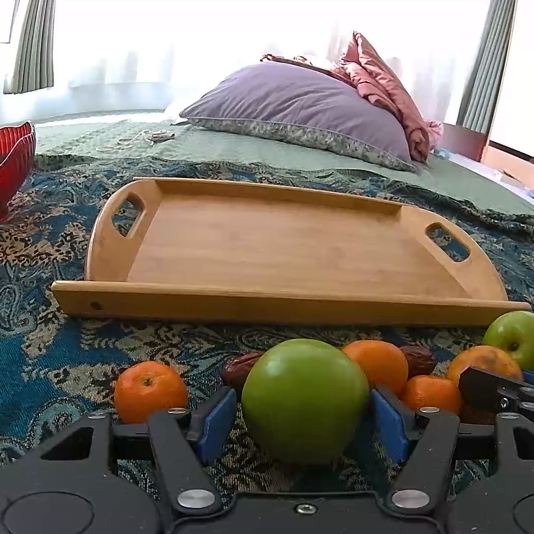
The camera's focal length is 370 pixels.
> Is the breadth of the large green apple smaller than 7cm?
Yep.
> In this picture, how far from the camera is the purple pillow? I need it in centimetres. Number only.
89.3
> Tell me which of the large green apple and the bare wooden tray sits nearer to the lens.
large green apple
